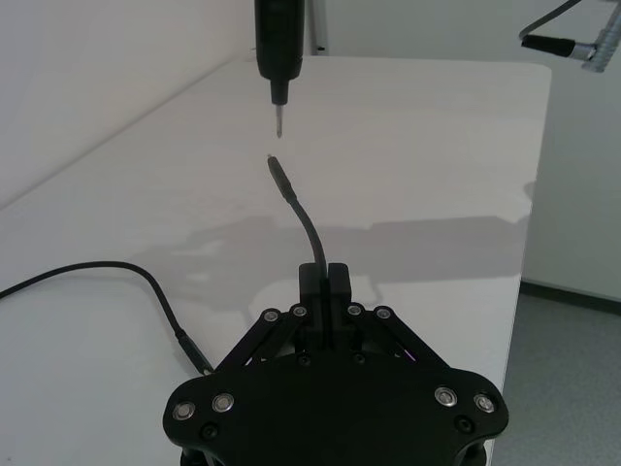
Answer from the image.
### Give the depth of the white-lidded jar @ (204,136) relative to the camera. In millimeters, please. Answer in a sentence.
I can't find the white-lidded jar in this picture.

### Could you tell me how far apart pixel (557,327) and the white table @ (437,146) really are in millimeters? Tell me briefly.
roughly 813 mm

